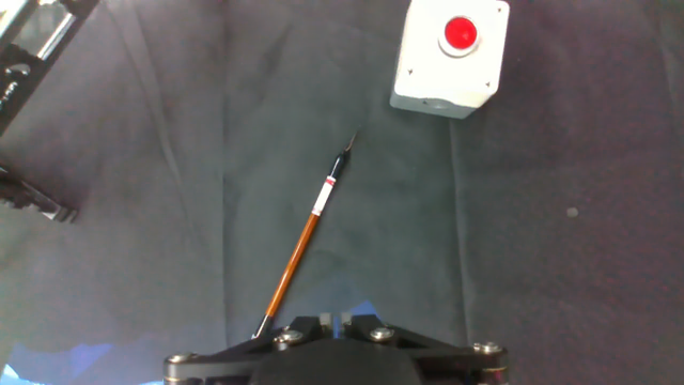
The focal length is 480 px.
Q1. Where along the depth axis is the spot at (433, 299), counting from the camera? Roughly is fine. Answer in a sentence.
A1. The camera is 435 mm from the spot at (433, 299).

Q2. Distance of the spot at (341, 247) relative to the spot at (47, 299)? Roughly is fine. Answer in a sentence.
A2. That's roughly 262 mm.

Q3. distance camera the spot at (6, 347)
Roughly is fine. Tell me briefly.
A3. Maybe 420 mm.

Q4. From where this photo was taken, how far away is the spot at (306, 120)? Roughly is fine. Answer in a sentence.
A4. It's about 450 mm away.

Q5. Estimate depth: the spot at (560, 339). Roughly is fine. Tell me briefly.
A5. 435 mm.

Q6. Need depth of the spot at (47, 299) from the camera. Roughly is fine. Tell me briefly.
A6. Approximately 426 mm.

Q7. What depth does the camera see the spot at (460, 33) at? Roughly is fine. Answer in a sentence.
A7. The camera is 362 mm from the spot at (460, 33).

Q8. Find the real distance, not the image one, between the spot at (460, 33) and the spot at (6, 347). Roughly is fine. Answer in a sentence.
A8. The distance is about 461 mm.

